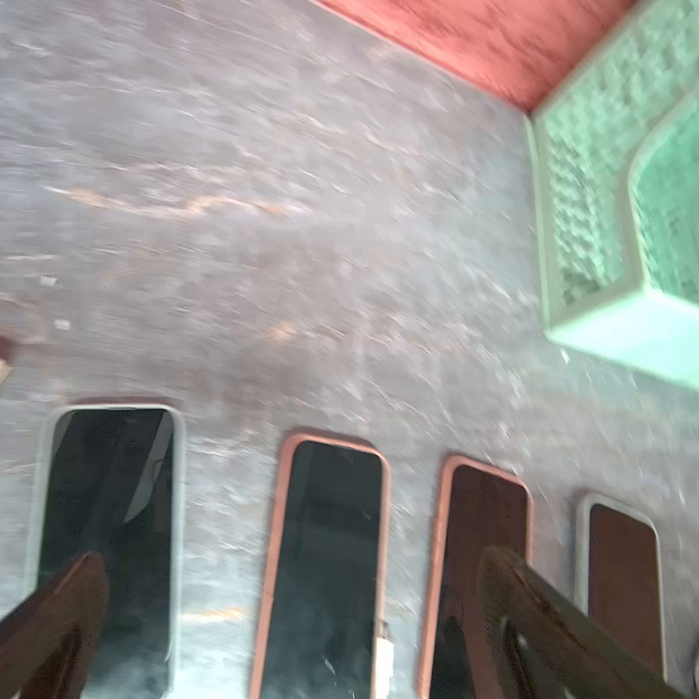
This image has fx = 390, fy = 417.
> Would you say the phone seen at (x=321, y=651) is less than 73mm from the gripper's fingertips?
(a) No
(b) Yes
(a)
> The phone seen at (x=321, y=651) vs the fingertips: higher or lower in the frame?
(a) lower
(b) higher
(a)
